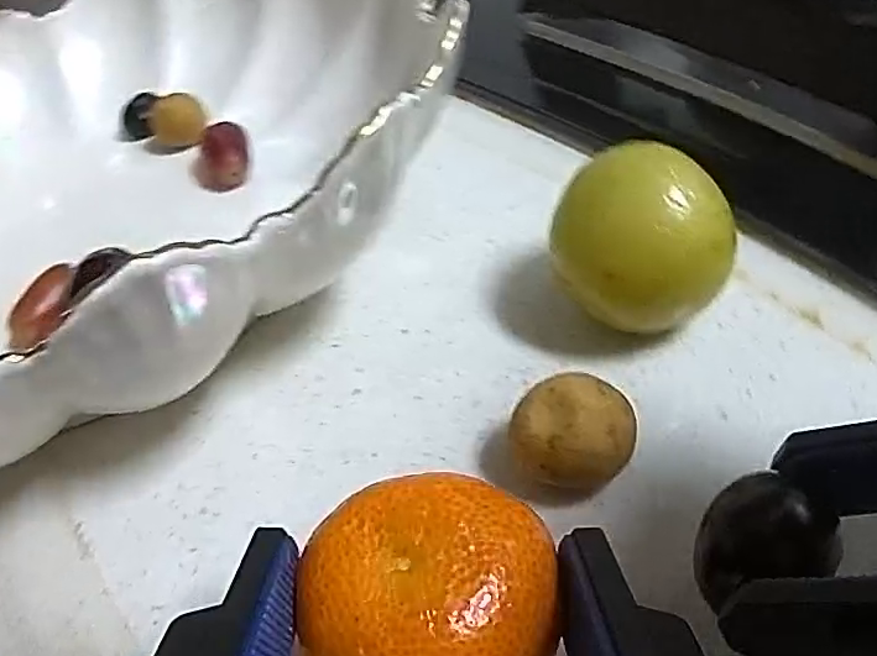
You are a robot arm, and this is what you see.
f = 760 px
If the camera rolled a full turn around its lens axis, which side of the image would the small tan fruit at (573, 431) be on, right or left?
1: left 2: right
2
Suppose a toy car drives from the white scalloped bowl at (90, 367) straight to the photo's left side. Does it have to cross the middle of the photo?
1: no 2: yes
1
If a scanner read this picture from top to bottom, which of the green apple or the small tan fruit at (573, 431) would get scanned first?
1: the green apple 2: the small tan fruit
1
